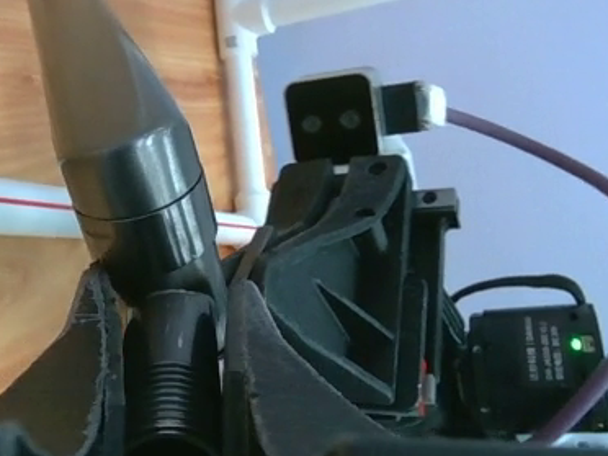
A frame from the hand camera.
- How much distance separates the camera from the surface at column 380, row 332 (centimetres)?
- 25.3 centimetres
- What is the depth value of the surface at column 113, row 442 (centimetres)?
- 6.8 centimetres
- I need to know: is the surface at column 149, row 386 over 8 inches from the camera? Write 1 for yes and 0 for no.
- 0
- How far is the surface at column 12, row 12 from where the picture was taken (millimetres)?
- 338 millimetres
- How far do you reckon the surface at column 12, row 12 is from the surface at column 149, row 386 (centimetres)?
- 29.3 centimetres
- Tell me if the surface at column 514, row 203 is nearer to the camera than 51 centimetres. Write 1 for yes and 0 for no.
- 0
